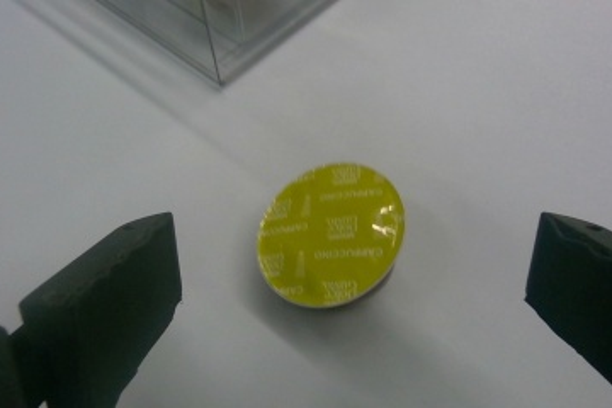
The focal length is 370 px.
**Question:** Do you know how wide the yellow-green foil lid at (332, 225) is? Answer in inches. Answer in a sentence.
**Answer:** Width-wise, the yellow-green foil lid at (332, 225) comes in at 2 inches.

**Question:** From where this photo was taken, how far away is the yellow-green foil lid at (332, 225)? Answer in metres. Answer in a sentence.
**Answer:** The camera sees the yellow-green foil lid at (332, 225) at a depth of 0.12 metres.

